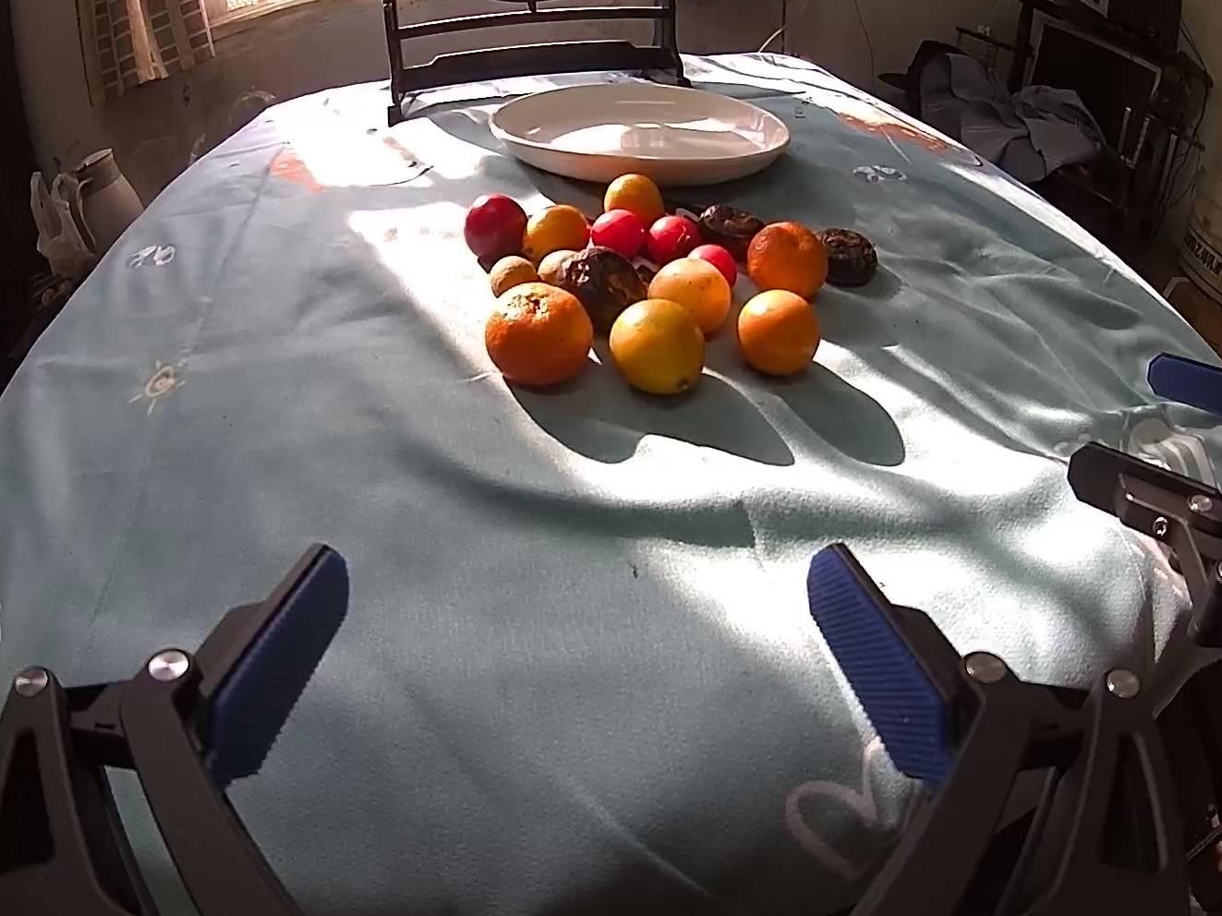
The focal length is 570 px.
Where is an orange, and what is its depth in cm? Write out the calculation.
Location: (537, 335)
Opposite edges: (485, 334), (592, 334)
Apparent size = 592 - 485 = 107 px
Real size ≈ 4.4 cm
Distance = focal length * real size / apparent size = 570 * 4.4 / 107 = 23.4 cm
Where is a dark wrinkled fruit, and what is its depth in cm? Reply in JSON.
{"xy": [850, 251], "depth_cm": 29.5}
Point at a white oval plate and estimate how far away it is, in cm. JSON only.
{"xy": [598, 130], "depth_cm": 49.5}
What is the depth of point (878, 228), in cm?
35.4
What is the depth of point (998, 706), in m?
0.052
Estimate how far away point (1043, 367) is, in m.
0.235
